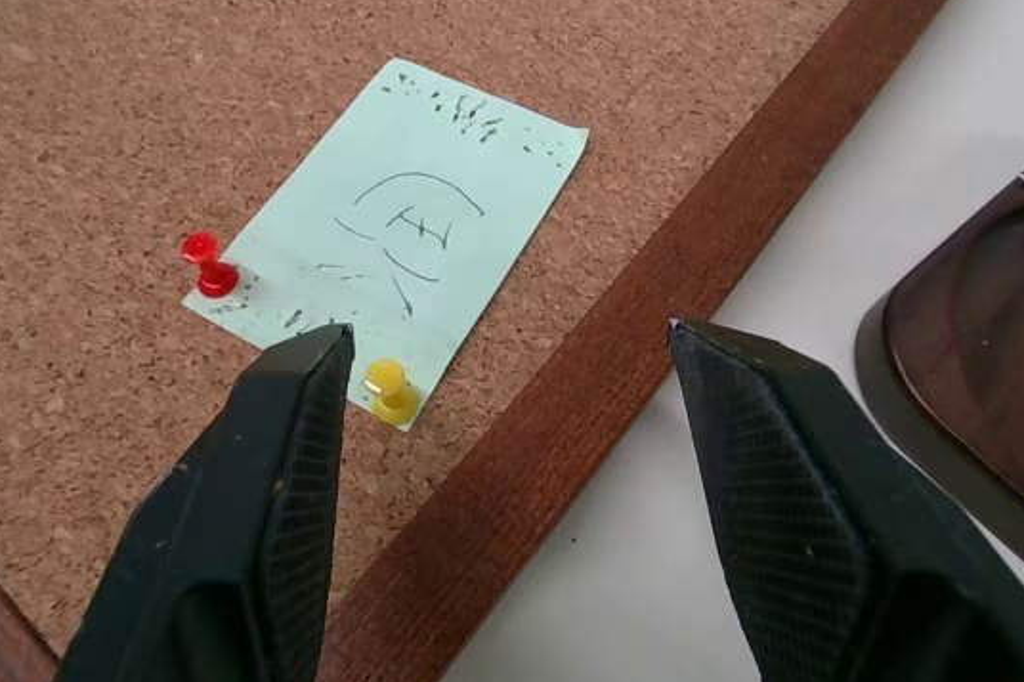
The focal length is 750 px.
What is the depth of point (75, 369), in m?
0.14
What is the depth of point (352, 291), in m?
0.14
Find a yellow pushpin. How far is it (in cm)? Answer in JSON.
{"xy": [388, 388], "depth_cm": 12.0}
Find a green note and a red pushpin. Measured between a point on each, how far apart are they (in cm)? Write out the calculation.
Green note: at (407, 222), depth ≈ 15.1 cm
Red pushpin: at (211, 264), depth ≈ 14.1 cm
Gap across the image ≈ 3.7 cm
Depth gap = 15.1 - 14.1 = 1.0 cm
Straight-line distance = √(gap across the image² + depth gap²) = √(3.7² + 1.0²) = 3.8 cm
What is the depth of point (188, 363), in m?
0.14
